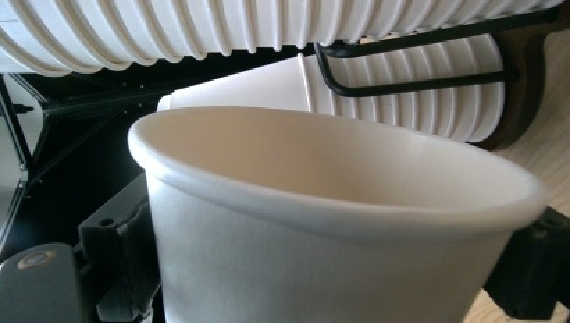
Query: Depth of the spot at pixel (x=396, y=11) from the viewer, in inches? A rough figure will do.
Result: 5 in from the camera.
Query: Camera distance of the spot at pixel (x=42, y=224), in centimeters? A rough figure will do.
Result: Looks like 141 cm.
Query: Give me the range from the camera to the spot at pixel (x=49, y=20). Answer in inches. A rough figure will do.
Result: Maybe 5 in.
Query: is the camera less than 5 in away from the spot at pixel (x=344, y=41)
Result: No.
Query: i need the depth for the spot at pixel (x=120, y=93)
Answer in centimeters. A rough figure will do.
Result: Approximately 150 cm.
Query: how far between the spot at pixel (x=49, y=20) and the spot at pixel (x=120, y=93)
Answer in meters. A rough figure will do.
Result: Just about 1.58 m.
